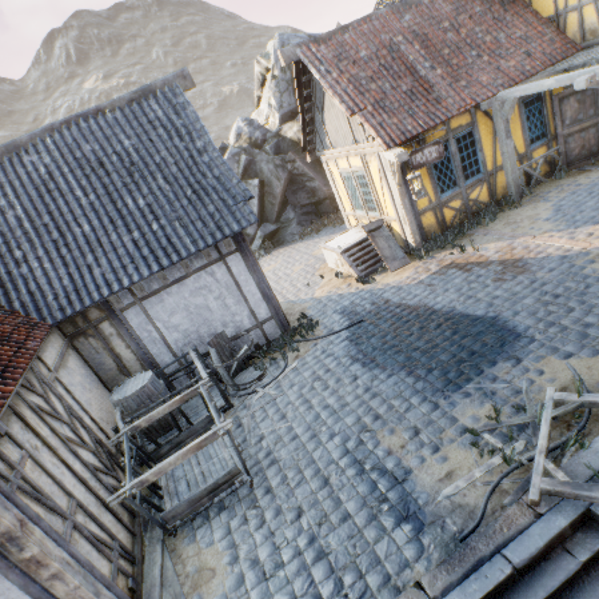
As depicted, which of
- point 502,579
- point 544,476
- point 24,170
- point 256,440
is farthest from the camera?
point 24,170

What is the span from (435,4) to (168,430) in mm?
13137

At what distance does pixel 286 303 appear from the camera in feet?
41.5

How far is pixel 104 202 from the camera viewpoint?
9.02 m

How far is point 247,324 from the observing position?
33.5 feet

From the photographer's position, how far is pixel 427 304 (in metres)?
9.07

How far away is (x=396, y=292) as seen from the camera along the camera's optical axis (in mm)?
10192

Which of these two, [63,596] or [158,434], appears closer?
[63,596]

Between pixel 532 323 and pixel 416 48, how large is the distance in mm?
8299

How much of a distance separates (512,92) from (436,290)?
543cm

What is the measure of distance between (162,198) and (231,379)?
3.93 m

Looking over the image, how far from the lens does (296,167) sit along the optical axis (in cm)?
1869

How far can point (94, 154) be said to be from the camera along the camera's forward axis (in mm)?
9326

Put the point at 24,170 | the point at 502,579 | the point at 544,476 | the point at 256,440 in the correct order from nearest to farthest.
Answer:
the point at 502,579 < the point at 544,476 < the point at 256,440 < the point at 24,170

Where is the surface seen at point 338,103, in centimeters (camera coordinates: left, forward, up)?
(-100, 1080, 476)

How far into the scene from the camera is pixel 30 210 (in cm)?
895

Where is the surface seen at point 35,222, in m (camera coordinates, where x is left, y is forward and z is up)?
(5.05, 8.86, 1.45)

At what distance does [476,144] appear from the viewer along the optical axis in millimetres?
11551

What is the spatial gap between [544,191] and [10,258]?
1301 centimetres

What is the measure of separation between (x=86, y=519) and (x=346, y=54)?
11572 mm

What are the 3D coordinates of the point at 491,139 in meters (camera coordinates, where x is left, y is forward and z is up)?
(-5.32, 11.67, 4.37)

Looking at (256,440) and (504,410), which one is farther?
(256,440)

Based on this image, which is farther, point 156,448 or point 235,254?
point 235,254
